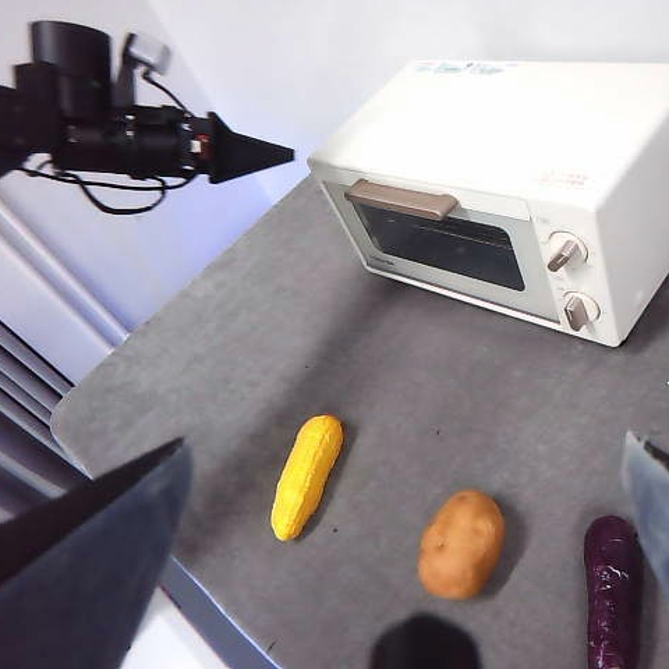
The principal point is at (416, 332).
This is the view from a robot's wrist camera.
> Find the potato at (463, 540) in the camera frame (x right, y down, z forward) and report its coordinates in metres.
[0.007, 0.032, 0.096]
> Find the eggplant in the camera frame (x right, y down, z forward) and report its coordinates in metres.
[0.149, 0.174, 0.474]
